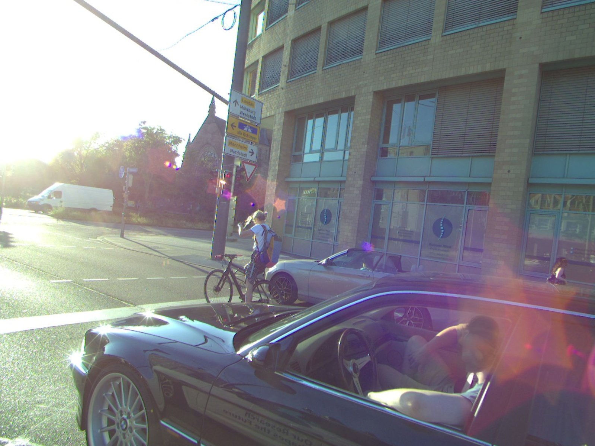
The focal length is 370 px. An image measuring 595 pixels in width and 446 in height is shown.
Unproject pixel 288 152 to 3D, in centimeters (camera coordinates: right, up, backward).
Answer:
(-42, 344, -1877)

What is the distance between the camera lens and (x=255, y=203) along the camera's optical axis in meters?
64.3

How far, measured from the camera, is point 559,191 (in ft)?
35.0

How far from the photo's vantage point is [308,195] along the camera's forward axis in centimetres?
1928

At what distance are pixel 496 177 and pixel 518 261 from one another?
2574 mm

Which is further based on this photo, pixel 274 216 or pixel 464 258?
pixel 274 216

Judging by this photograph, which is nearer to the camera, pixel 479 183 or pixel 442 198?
pixel 479 183

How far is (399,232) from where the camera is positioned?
13.8 meters

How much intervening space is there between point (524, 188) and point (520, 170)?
0.55 meters

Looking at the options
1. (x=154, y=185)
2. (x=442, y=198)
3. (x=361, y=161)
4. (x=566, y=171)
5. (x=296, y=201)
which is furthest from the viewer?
(x=154, y=185)

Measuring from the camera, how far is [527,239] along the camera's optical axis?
36.3 ft

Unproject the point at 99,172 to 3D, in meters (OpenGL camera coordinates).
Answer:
(-38.39, 9.40, -72.47)

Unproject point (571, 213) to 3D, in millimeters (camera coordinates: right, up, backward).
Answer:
(7922, 272, -10442)

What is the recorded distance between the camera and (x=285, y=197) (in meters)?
18.8

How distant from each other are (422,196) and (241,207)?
6353 cm

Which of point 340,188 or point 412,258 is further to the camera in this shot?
point 340,188

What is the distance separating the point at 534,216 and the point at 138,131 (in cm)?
4892

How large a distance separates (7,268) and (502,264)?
12462mm

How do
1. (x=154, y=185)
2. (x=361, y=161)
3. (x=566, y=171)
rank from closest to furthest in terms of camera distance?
(x=566, y=171)
(x=361, y=161)
(x=154, y=185)

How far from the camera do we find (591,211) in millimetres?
12484

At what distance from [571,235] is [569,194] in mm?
1134

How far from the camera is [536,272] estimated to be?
35.5ft

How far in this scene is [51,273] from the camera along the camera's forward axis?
7.62 m
